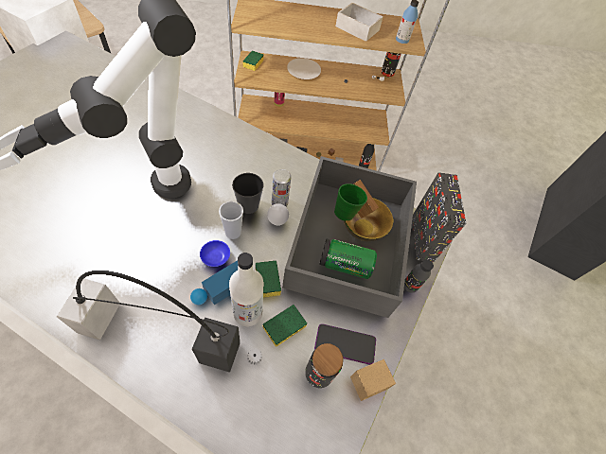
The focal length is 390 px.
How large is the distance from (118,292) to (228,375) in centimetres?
36.5

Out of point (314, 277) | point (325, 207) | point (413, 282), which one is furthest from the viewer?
point (325, 207)

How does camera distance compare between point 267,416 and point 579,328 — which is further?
point 579,328

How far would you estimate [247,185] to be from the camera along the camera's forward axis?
3.857ft

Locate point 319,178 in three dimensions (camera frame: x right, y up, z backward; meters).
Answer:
(0.054, 0.158, -1.250)

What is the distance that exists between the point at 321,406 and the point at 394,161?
1.753m

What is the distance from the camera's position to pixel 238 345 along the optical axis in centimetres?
94.5

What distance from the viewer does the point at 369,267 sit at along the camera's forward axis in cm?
103.9

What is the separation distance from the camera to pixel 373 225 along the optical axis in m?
1.199

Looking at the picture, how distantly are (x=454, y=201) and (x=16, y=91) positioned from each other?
1510mm

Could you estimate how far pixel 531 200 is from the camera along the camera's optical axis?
2306mm

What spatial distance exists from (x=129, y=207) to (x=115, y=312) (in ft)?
1.080

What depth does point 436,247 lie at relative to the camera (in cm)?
108.6

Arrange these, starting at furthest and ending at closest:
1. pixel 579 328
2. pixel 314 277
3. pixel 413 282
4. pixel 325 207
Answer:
pixel 579 328 → pixel 325 207 → pixel 413 282 → pixel 314 277

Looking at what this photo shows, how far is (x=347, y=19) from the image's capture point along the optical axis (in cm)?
159.6

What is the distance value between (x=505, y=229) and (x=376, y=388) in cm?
165.4

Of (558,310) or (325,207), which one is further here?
(558,310)

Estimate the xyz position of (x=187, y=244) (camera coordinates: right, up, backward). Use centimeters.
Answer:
(-33.2, -5.0, -110.6)

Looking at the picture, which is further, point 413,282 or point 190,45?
point 413,282

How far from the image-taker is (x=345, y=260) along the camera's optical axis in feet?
3.422

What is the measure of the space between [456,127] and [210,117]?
184.5 centimetres

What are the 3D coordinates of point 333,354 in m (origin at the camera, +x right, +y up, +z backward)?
(0.067, -0.277, -0.839)

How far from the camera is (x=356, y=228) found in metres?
1.187
